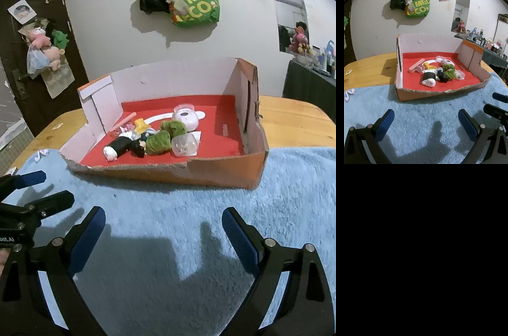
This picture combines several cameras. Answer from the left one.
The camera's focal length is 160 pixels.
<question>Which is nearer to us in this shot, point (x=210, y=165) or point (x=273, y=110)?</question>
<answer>point (x=210, y=165)</answer>
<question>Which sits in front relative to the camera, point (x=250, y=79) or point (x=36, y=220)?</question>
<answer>point (x=36, y=220)</answer>
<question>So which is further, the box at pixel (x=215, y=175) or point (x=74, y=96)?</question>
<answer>point (x=74, y=96)</answer>
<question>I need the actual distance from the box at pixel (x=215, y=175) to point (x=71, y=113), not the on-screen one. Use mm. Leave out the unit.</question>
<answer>614</answer>
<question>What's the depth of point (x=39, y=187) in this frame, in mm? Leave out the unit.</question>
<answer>232</answer>
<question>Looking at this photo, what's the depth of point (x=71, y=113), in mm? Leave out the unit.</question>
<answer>528</answer>
